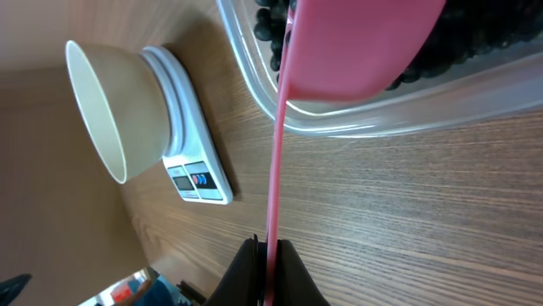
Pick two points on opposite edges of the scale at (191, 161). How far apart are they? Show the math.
True size ≈ 21.2 cm
Edges: (148, 47), (207, 203)
Size in pixels = √((207 - 148)² + (203 - 47)²) = 167 px
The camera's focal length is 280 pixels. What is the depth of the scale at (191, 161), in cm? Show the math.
Depth = focal length · true size / size in pixels = 280 · 21.2 / 167 = 35.5 cm
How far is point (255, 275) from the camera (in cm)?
7.1
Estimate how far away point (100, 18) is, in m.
0.51
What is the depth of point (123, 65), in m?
0.28
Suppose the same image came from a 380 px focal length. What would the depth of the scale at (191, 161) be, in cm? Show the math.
Depth = focal length · true size / size in pixels = 380 · 21.2 / 167 = 48.2 cm
